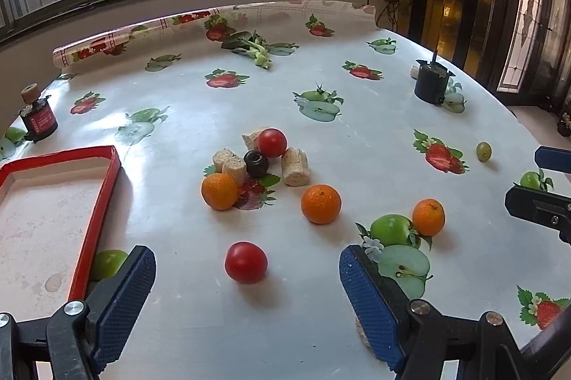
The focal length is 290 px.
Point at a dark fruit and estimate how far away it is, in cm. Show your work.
Pixel: (256, 162)
Endpoints: (253, 150), (261, 178)
Apparent span = √((261 − 253)² + (178 − 150)²) = 29 px
True span ≈ 3.1 cm
Depth = focal length × true span ÷ apparent span = 290 × 3.1 ÷ 29 = 31.0 cm
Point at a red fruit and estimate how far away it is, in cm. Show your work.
Pixel: (246, 261)
Endpoints: (224, 260), (267, 266)
Apparent span = √((267 − 224)² + (266 − 260)²) = 43 px
True span ≈ 3.3 cm
Depth = focal length × true span ÷ apparent span = 290 × 3.3 ÷ 43 = 22.3 cm
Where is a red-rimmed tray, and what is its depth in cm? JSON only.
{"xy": [101, 193], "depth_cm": 25.7}
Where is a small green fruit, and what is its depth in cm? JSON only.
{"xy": [484, 150], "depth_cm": 29.0}
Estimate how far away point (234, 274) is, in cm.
20.4
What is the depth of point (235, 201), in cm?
27.1
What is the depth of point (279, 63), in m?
0.532
